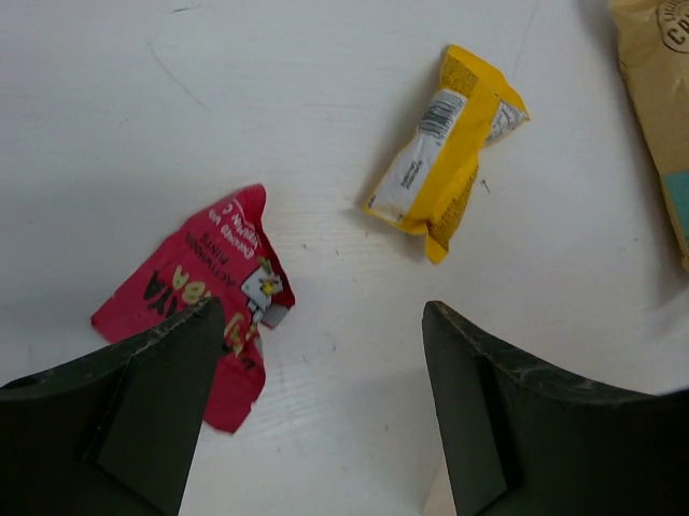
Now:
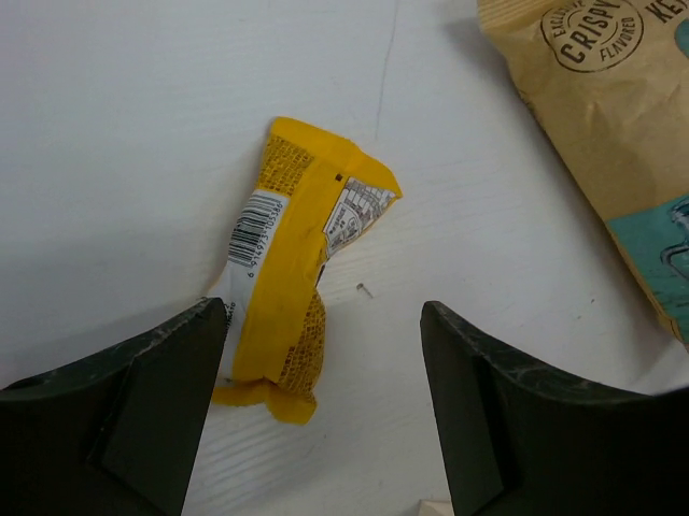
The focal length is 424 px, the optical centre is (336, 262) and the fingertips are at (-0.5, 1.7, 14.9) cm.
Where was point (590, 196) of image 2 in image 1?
[655, 153]
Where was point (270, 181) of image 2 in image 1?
[454, 85]
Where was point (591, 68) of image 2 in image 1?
[687, 50]
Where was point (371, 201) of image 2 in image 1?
[515, 115]
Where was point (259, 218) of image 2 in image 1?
[448, 108]
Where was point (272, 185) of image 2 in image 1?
[456, 88]
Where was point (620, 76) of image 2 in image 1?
out of view
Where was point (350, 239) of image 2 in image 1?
[497, 138]
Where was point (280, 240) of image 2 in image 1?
[461, 124]
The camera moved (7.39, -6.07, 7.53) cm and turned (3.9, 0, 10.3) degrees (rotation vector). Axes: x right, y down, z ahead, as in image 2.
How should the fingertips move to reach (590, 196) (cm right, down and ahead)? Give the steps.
Same point in image 1: (655, 153)
Lens distortion: small
Corrected for the turn = (655, 153) rotated by (-3.9, 0, -10.3) degrees = (627, 129)
Shift in y = 129 - 196 = -67 px
Pixels from centre = 129 - 262 = -133 px
Depth = (focal length * move down - pixels from centre * move ahead) / shift = (424 * (-6.07) - (-133) * 7.53) / (-67) = (-2573.68 - (-1001.49)) / (-67) = -1572.19 / (-67) = 23.5 cm
Right of the camera ≈ 14.3 cm
Down from the camera ≈ -3.7 cm
Offset = (right, down, depth) - fingertips = (14.3, -3.7, 23.5) - (-0.5, 1.7, 14.9) = (14.8, -5.4, 8.6) cm
Is that point where the fingertips would close? no
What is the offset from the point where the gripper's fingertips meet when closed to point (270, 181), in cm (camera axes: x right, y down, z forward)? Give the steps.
Same point in image 1: (454, 85)
Lens distortion: small
Corrected for the turn = (454, 85) rotated by (-3.9, 0, -10.3) degrees = (421, 100)
Shift in x = 421 - 270 = 151 px
Pixels from centre = 421 - 336 = 85 px
Depth = (focal length * move right - pixels from centre * move ahead) / shift = (424 * 7.39 - 85 * 7.53) / 151 = (3133.36 - 640.05) / 151 = 2493.31 / 151 = 16.5 cm
Right of the camera = (x - centre x) * depth / focal length = (270 - 336) * 16.5 / 424 = -2.6 cm
Down from the camera = (y - centre y) * depth / focal length = (181 - 262) * 16.5 / 424 = -3.2 cm
Offset = (right, down, depth) - fingertips = (-2.6, -3.2, 16.5) - (-0.5, 1.7, 14.9) = (-2.1, -4.9, 1.6) cm
Is that point where the fingertips would close? no
